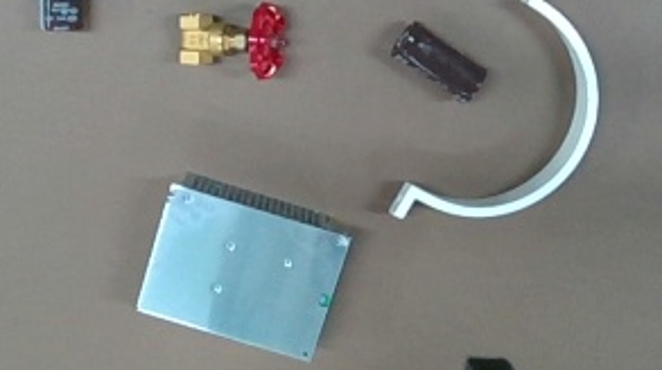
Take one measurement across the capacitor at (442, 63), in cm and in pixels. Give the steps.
Real size ≈ 6.6 cm
Edges: (399, 36), (481, 88)
Size in pixels = sqrt((481 - 399)^2 + (88 - 36)^2) = 97 px
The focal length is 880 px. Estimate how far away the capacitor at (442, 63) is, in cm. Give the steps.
Depth = focal length * real size / size in pixels = 880 * 6.6 / 97 = 59.9 cm
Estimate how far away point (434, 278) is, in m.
0.65
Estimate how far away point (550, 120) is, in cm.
62.4
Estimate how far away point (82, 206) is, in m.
0.65
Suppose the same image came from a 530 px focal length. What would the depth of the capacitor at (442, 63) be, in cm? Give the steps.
Depth = focal length * real size / size in pixels = 530 * 6.6 / 97 = 36.1 cm
